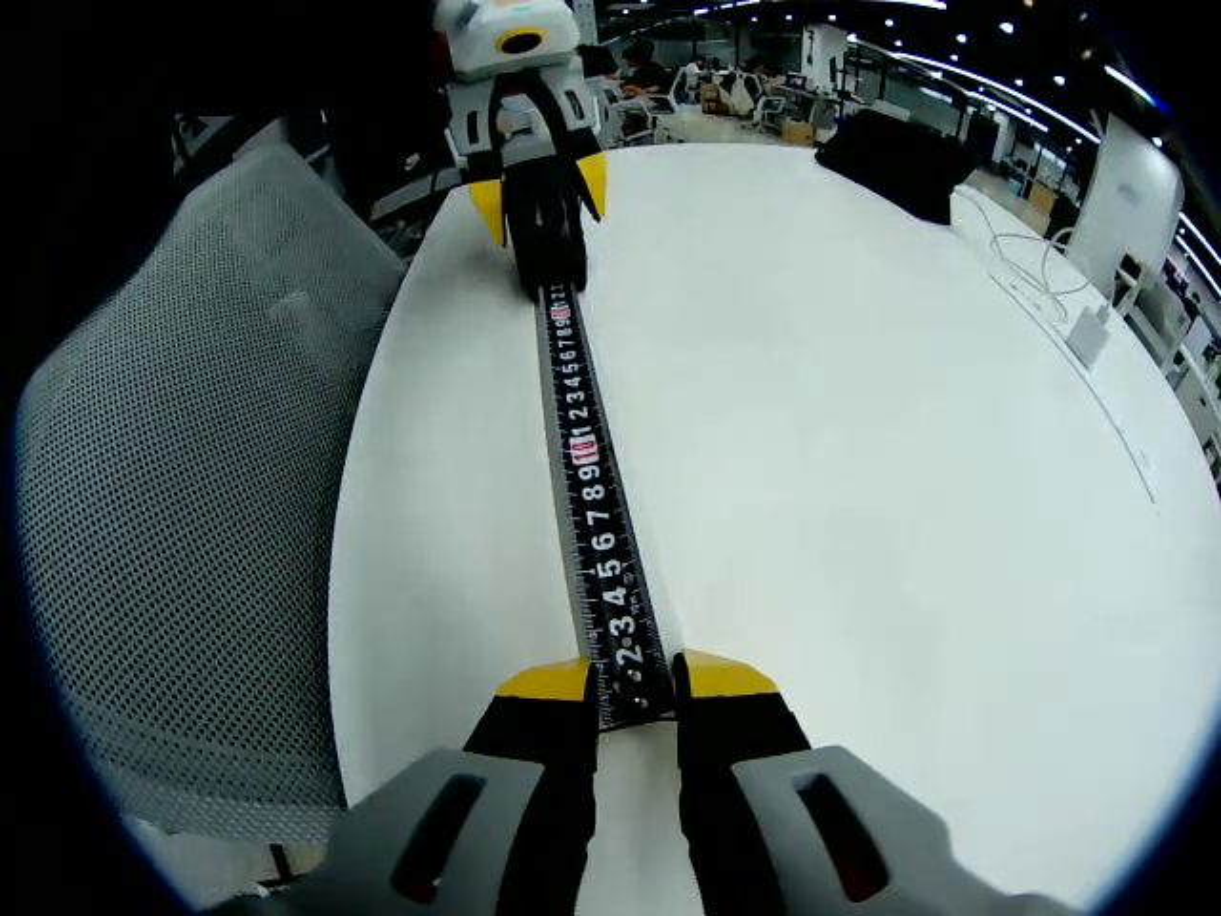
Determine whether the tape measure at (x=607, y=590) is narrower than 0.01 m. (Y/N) N
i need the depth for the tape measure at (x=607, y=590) ~13.1 cm
